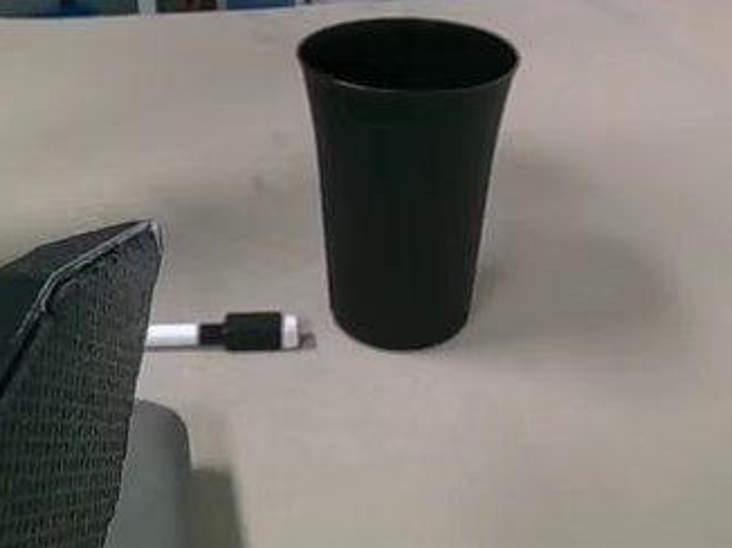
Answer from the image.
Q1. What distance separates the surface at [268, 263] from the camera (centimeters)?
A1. 41.3 cm

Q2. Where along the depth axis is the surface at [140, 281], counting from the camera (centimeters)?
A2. 9.8 cm

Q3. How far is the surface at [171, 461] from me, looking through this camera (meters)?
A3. 0.294 m

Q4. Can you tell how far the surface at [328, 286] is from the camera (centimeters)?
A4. 37.2 cm

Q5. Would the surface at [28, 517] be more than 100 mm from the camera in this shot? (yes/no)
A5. No

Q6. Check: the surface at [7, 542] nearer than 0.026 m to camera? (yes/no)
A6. No

